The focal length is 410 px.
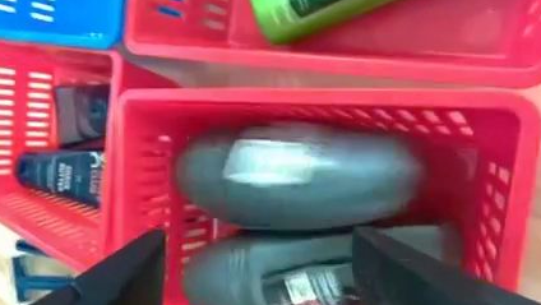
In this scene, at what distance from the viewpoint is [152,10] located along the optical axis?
0.179m

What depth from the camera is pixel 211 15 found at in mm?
203

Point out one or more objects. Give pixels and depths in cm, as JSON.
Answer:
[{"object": "red basket", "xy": [517, 195], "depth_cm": 10.5}]

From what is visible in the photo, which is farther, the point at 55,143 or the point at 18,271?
the point at 18,271

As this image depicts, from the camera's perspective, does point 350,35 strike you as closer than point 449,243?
No

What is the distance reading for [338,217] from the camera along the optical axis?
0.516ft

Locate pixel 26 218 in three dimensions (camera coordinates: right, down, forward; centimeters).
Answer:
(-15.1, 4.1, 24.0)

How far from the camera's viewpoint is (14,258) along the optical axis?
1.059 feet

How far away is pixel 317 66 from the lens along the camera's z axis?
13.0 cm

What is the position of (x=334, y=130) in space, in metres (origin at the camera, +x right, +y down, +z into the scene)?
(0.024, -0.008, 0.161)

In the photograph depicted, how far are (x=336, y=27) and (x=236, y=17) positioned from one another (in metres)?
0.054

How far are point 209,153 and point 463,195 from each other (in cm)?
9.8

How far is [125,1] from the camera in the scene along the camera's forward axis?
0.173 m

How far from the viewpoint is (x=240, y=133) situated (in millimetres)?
170

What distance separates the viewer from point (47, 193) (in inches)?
10.54

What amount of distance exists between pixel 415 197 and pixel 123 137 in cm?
12.1

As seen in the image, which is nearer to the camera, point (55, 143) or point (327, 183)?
point (327, 183)

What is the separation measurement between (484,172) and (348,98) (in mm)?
61
